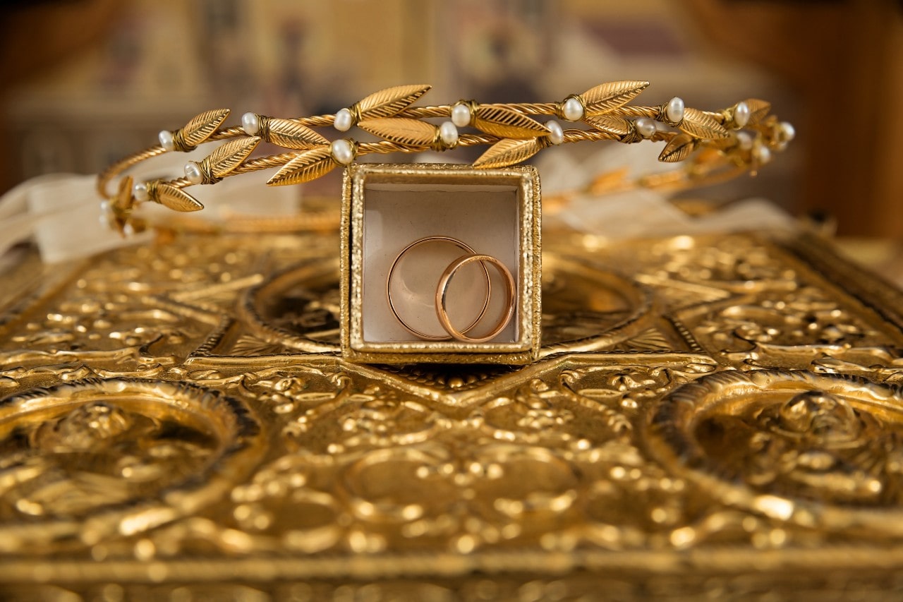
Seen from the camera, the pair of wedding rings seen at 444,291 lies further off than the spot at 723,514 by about 4 cm.
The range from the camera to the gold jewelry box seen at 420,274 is 28 cm.
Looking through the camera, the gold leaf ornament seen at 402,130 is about 27 cm away.
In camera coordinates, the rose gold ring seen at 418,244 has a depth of 28 cm.
